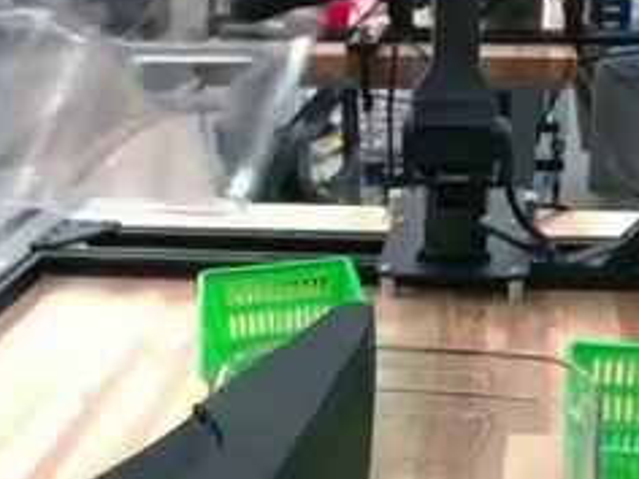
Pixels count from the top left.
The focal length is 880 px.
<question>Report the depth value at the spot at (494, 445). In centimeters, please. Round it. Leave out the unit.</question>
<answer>56</answer>
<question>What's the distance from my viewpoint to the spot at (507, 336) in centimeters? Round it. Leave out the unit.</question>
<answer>67</answer>
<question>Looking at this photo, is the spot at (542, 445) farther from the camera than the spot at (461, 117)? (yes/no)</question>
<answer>no</answer>
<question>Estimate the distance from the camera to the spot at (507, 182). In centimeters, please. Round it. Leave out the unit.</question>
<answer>73</answer>
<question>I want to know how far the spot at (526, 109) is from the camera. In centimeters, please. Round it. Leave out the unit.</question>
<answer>154</answer>
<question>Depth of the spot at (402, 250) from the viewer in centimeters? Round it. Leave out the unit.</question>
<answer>78</answer>
